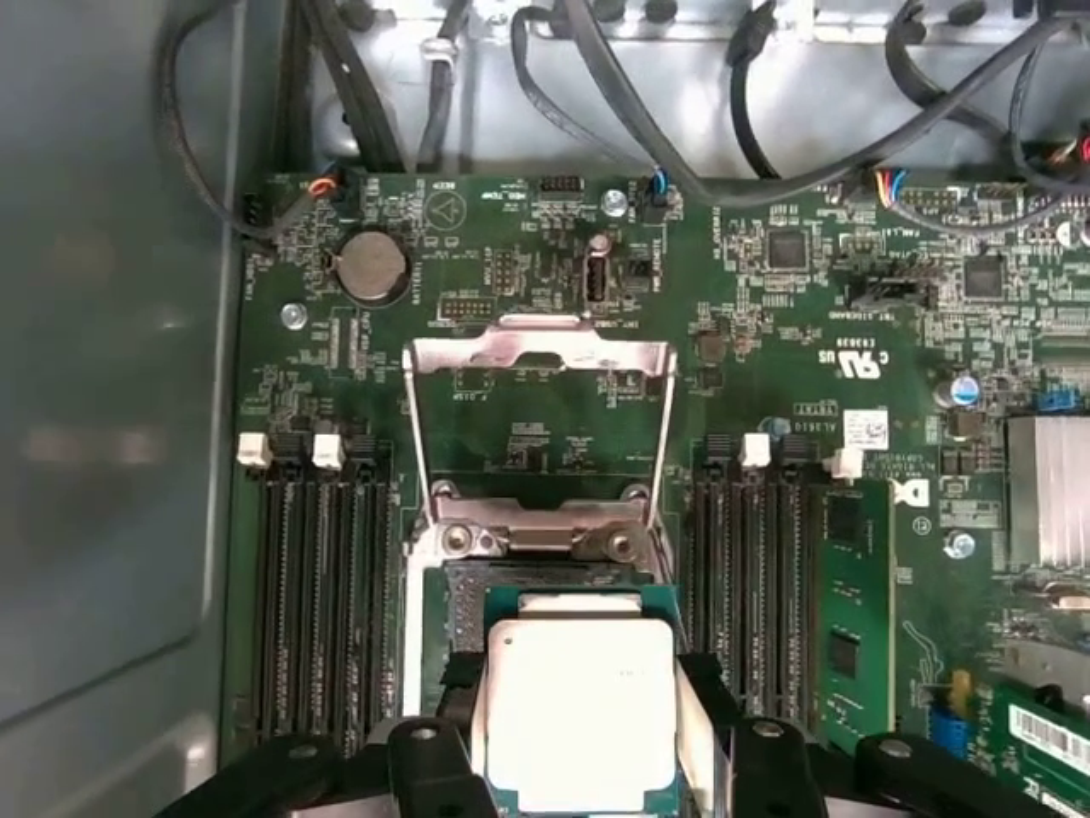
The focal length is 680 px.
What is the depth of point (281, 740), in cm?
10.7
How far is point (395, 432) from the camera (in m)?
0.197
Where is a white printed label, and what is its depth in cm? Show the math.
Location: (864, 425)
Opposite edges: (843, 430), (888, 430)
Apparent span = 888 - 843 = 45 px
Physical span: about 1.3 cm
Depth = focal length * physical span / apparent span = 680 * 1.3 / 45 = 19.6 cm
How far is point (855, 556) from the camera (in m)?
0.171
